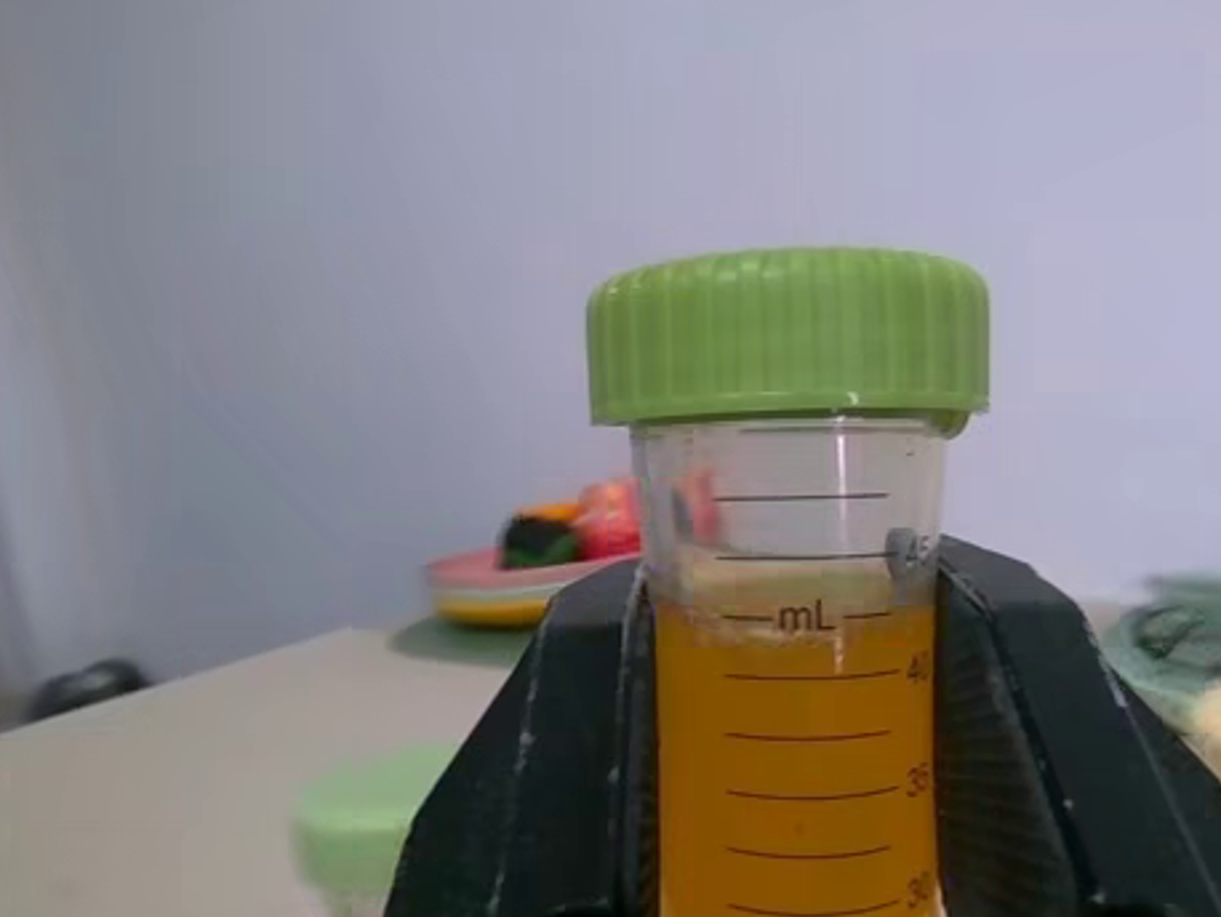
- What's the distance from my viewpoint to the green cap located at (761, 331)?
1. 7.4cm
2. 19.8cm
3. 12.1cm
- 1
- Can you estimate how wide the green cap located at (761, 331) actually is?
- 1.1cm
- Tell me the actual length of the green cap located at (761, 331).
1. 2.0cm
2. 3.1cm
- 2
